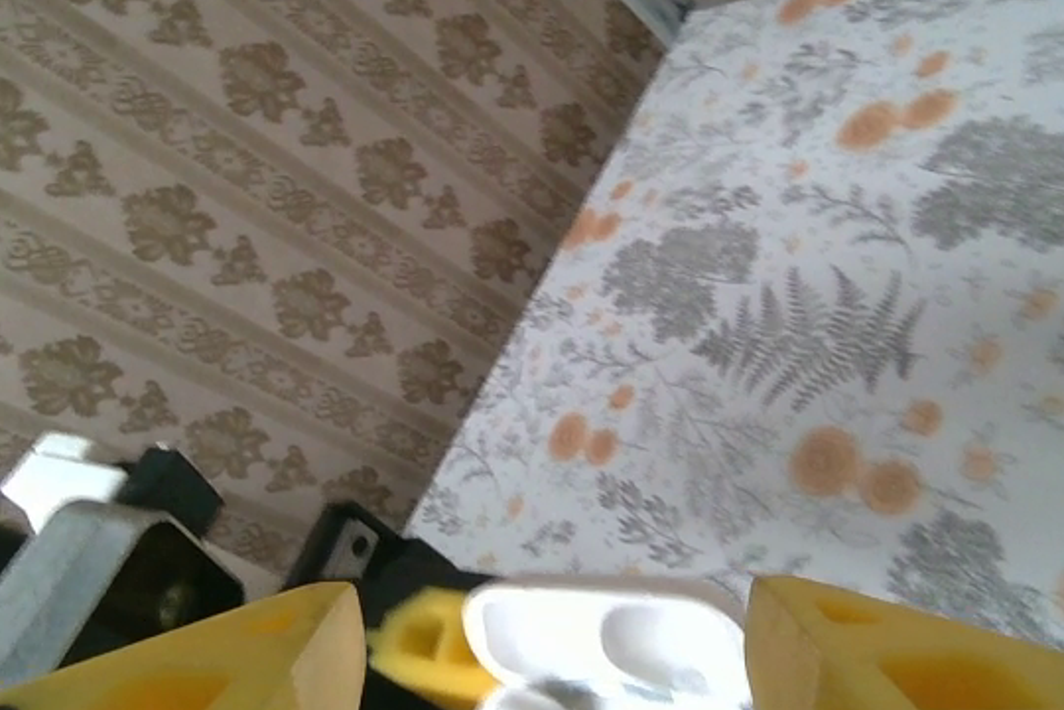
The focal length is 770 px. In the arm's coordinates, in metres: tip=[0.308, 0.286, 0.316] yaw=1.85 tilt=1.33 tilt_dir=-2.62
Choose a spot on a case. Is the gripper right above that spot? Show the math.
Case: at (639, 638)
Spot straight below the gripper: below the picture
Gap right in the picture ~ -0.023 m
Gap up in the picture ~ 0.018 m
Picture right, in the arm's axes = (cos(yaw), sin(yaw)) = (cos(1.85), sin(1.85)) = (-0.276, 0.961)
Picture up, in the arm's axes = (-sin(yaw), cos(yaw)) = (-0.961, -0.276)
Move = gap right * picture right + gap up * picture up = -0.023 * (-0.276, 0.961) + 0.018 * (-0.961, -0.276) = (-0.011, -0.027) m
Target = tip + move = (0.308, 0.286) + (-0.011, -0.027) = (0.297, 0.259) m
Distance to move = sqrt((-0.011)**2 + (-0.027)**2) = 0.029 m
Lined up (within 0.02 m)? 0.029 >= 0.02, so no
